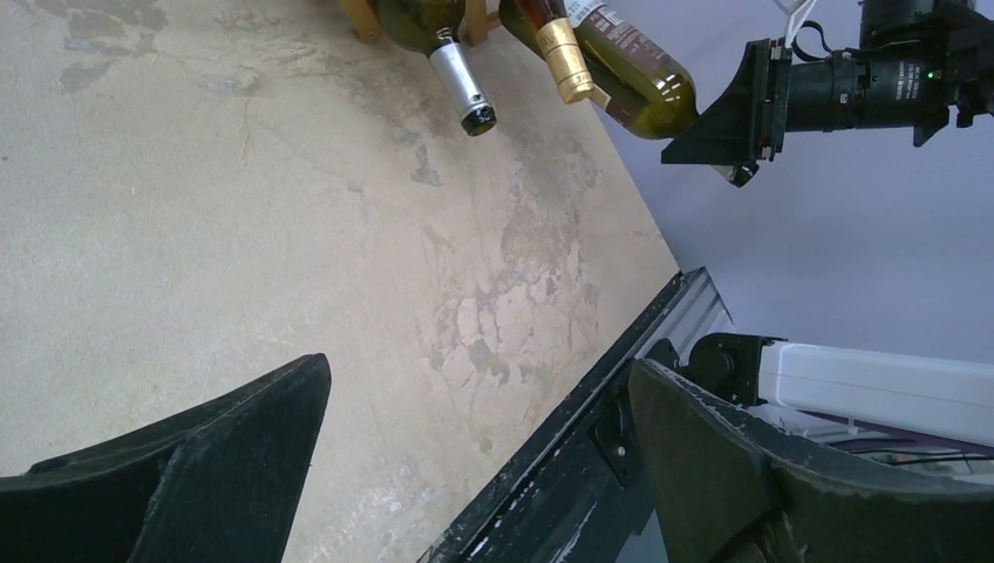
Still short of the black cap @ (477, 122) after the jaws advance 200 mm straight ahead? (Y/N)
Y

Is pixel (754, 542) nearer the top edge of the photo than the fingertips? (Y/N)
N

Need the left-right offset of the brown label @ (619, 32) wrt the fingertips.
Right 113 mm

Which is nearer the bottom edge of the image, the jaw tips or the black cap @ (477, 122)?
The jaw tips

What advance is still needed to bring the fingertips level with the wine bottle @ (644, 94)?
354 mm

